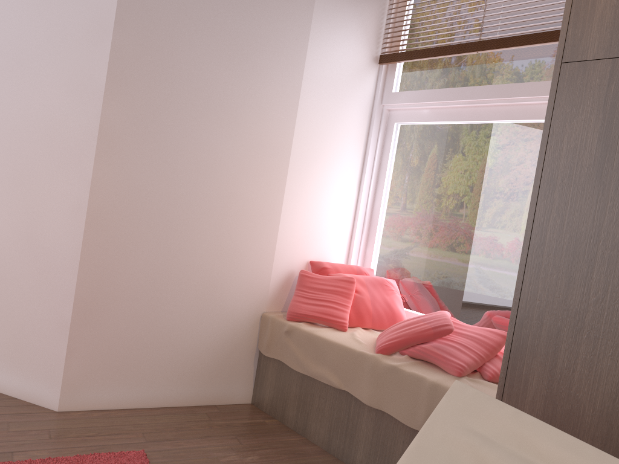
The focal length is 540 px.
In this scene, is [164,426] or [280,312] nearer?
[164,426]

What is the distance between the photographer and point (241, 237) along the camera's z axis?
2.90m

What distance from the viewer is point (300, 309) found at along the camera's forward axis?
9.46ft

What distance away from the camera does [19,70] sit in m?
2.64

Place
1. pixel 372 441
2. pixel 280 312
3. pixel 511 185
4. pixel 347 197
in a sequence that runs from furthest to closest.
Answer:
pixel 347 197
pixel 280 312
pixel 511 185
pixel 372 441

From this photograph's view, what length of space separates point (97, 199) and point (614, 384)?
2227mm

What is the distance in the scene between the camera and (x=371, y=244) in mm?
3415

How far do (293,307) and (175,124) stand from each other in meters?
1.13

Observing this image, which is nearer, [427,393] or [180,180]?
[427,393]

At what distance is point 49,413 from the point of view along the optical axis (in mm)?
2513

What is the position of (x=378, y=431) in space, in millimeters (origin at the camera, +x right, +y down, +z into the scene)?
(303, 883, 2370)

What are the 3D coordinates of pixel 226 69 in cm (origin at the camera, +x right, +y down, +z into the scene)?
(-43, -84, 276)

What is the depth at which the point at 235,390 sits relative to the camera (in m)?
2.99

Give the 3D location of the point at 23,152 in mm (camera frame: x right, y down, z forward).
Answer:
(-1400, -390, 2627)

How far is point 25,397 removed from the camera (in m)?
2.60

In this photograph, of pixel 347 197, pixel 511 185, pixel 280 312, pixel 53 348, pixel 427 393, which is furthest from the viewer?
pixel 347 197

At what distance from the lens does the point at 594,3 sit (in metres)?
1.86

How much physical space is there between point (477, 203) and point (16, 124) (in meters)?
2.41

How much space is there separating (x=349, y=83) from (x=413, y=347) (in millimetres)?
1633

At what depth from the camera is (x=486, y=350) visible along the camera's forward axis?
2359mm

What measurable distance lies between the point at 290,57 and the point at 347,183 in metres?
0.84

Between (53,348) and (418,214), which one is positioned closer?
(53,348)

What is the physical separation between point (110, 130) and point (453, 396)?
1.96 meters
